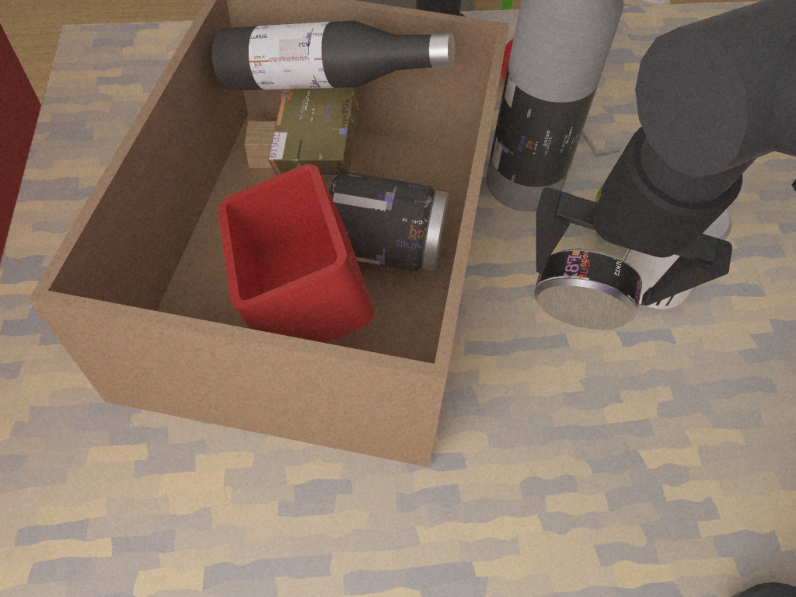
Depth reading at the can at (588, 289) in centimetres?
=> It's about 55.1 centimetres away.
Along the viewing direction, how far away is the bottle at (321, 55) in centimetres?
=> Roughly 64.4 centimetres.
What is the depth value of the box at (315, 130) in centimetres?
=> It's 67.9 centimetres away.
